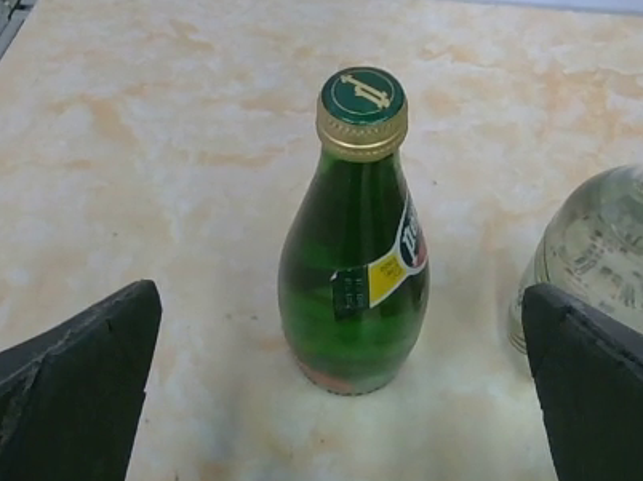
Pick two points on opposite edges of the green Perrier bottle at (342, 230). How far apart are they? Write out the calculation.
True span ≈ 5.0 cm
Edges: (290, 230), (419, 230)
Apparent span = 419 − 290 = 129 px
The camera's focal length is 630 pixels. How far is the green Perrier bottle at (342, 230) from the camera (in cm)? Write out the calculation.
Distance = focal length × true span / apparent span = 630 × 5.0 / 129 = 24.4 cm
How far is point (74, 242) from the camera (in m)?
0.376
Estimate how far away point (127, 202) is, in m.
0.392
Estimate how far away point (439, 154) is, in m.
0.415
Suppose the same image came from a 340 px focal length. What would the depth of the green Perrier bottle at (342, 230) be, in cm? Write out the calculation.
Distance = focal length × true span / apparent span = 340 × 5.0 / 129 = 13.2 cm
